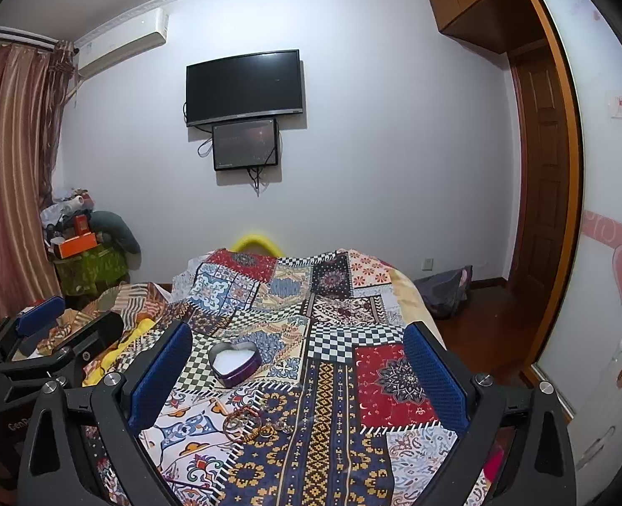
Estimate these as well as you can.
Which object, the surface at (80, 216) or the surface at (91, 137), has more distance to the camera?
surface at (91, 137)
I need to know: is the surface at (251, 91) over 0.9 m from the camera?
yep
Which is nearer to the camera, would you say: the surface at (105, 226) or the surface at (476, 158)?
surface at (105, 226)
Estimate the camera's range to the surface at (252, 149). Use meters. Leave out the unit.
1.39
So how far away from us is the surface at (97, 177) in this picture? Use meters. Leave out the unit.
1.40
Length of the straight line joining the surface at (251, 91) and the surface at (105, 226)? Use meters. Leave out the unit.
1.27
